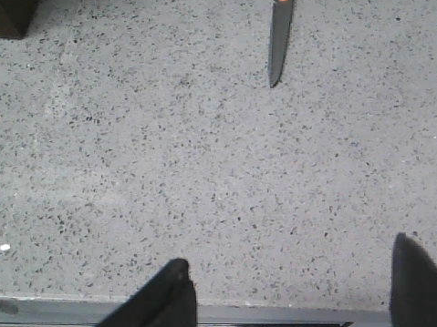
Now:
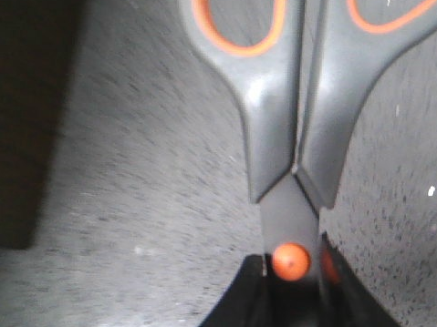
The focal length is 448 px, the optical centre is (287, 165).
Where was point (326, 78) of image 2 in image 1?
out of view
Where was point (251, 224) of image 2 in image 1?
[235, 20]
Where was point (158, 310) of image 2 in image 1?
[151, 82]
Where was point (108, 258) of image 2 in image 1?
[101, 45]
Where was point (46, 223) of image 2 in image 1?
[42, 20]
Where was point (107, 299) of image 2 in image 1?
[101, 74]
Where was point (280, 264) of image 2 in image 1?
moved
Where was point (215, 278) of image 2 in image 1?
[205, 58]
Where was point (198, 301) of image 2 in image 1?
[189, 75]
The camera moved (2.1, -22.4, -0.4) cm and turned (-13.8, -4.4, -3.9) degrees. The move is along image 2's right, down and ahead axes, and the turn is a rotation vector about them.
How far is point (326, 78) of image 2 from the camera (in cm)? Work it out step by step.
Match in image 1: out of view, so can't triangulate
Depth by eye ≈ 9.8 cm
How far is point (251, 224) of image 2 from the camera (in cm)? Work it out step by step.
Match in image 1: (235, 20)
Lens distortion: small
With the camera's turn undone = (235, 20) rotated by (13.8, 4.4, 3.9) degrees = (281, -113)
Shift in y = -113 - 224 = -337 px
Pixels from centre = -113 - 165 = -278 px
Depth = (focal length * move down - pixels from centre * move ahead) / shift = (448 * (-22.4) - (-278) * (-0.4)) / (-337) = (-10035.2 - 111.2) / (-337) = -10146.4 / (-337) = 30.1 cm
